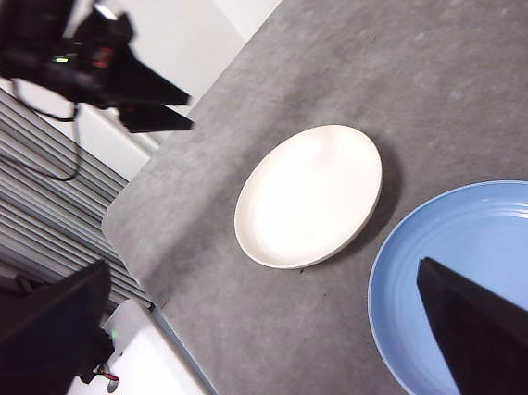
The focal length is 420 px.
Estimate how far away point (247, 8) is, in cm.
140.7
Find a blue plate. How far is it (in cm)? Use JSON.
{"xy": [488, 230], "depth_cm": 35.4}
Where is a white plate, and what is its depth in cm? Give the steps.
Position in the image: (308, 196)
Opposite edges: (250, 257), (369, 138)
Span in pixels = √((369 − 250)² + (257 − 138)²) = 168 px
Physical span ≈ 19.3 cm
Depth = focal length × physical span ÷ span in pixels = 420 × 19.3 ÷ 168 = 48.2 cm
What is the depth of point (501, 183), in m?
0.350
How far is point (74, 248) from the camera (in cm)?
144.9
